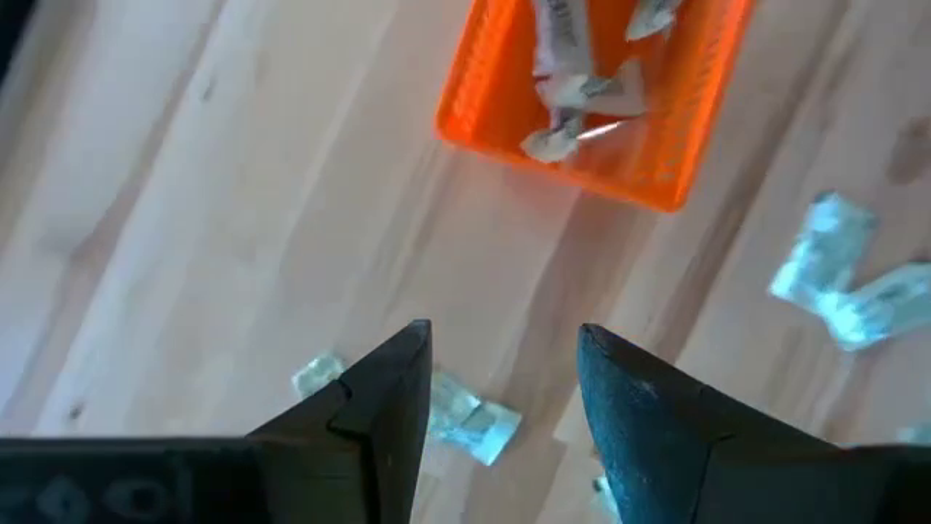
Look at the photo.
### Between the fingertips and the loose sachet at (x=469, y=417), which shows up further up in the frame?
The fingertips.

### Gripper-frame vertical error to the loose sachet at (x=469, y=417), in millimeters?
Down by 109 mm.

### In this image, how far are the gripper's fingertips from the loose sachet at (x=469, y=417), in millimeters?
Roughly 161 mm.

